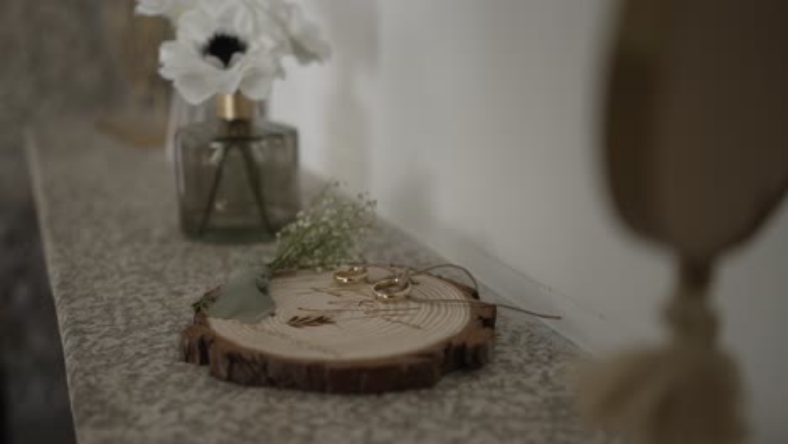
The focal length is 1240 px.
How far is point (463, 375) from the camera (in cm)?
61.4
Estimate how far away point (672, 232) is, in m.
0.454
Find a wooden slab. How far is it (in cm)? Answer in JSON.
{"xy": [346, 338], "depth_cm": 61.3}
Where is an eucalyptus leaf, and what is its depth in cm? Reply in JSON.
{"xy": [244, 296], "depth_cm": 65.0}
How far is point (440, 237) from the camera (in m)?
0.836
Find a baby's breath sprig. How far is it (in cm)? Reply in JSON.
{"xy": [325, 232], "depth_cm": 73.4}
